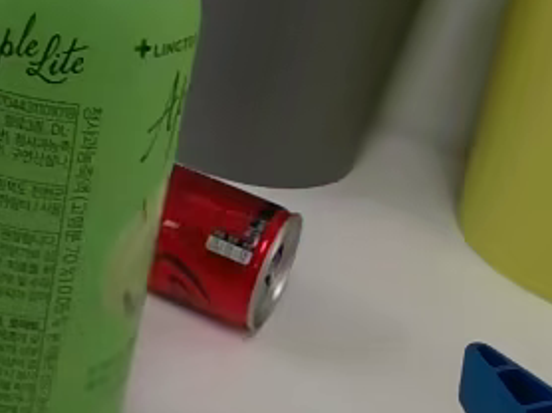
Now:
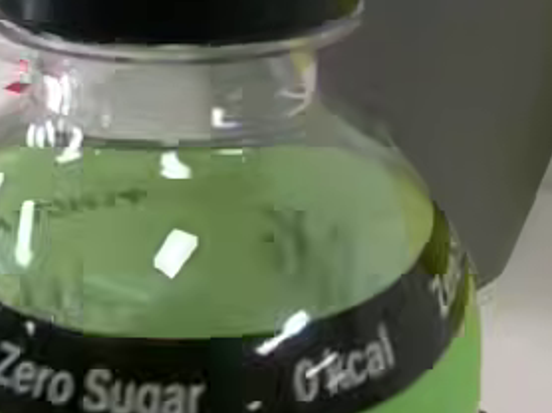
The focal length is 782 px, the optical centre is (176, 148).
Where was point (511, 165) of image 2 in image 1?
[348, 84]
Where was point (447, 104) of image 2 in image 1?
[301, 26]
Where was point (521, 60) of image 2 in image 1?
[355, 0]
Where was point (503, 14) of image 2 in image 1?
out of view
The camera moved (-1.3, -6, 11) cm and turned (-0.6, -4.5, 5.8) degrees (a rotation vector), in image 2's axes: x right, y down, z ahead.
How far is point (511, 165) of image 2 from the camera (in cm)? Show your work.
Same point in image 1: (348, 84)
Lens distortion: small
Without the rotation = (348, 84) rotated by (0.6, 4.5, -5.8) degrees = (406, 54)
Disparity in y = 54 - 165 = -111 px
Pixels from centre = 54 - 148 = -94 px
Depth = (focal length * move down - pixels from centre * move ahead) / disparity = (782 * (-6) - (-94) * 11) / (-111) = (-4692 - (-1034)) / (-111) = -3658 / (-111) = 33.0 cm
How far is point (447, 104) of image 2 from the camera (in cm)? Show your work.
Same point in image 1: (301, 26)
Lens distortion: small
Without the rotation = (301, 26) rotated by (0.6, 4.5, -5.8) degrees = (351, 0)
Disparity in y = 0 - 104 = -104 px
Pixels from centre = 0 - 148 = -148 px
Depth = (focal length * move down - pixels from centre * move ahead) / disparity = (782 * (-6) - (-148) * 11) / (-104) = (-4692 - (-1628)) / (-104) = -3064 / (-104) = 29.5 cm
